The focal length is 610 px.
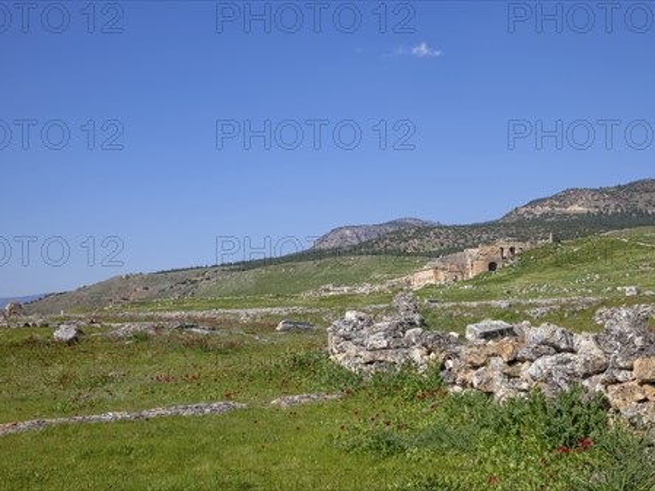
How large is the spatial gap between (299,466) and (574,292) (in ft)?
162

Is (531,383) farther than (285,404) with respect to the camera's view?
No

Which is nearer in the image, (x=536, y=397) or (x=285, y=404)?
(x=536, y=397)

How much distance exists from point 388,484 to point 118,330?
40.4 m

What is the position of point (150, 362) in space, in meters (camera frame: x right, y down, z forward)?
(-10.23, 6.79, 35.95)

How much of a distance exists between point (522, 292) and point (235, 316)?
3274 cm

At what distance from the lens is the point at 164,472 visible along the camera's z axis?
13713 millimetres

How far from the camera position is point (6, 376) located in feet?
105

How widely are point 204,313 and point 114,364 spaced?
44.1 metres

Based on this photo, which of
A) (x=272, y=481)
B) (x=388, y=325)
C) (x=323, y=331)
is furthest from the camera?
(x=323, y=331)

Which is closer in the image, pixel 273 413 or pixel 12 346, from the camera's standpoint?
pixel 273 413

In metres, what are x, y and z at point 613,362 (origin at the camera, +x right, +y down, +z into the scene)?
(6.23, 2.55, 12.97)

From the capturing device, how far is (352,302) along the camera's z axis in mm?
75938

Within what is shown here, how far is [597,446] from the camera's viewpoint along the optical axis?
11257 millimetres

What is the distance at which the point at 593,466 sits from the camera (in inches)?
421

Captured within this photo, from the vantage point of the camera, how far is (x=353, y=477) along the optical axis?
12519mm

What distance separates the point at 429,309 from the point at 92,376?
101 feet

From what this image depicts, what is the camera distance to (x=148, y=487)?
12.6 m

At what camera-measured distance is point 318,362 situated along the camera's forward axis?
1138 inches

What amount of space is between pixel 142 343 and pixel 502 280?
5096 cm

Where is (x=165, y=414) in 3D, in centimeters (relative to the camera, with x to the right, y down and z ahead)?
(-519, 545, 1986)

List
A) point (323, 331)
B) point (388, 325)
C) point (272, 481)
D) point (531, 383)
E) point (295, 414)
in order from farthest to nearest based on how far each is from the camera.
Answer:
point (323, 331), point (388, 325), point (295, 414), point (531, 383), point (272, 481)

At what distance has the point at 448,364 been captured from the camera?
2042 cm
